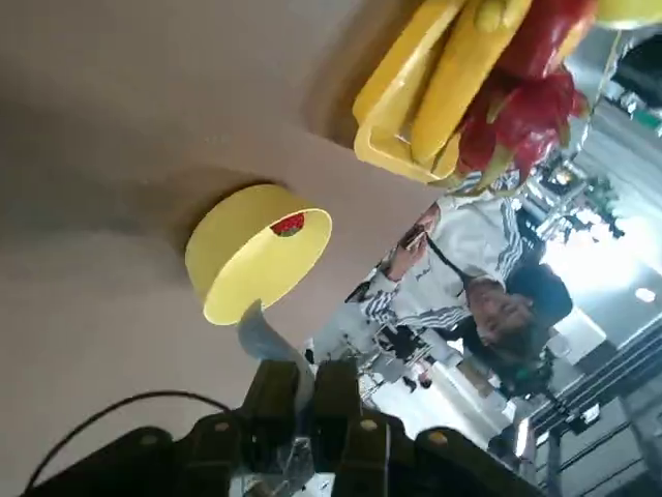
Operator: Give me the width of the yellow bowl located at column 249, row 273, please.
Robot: 0.098 metres.
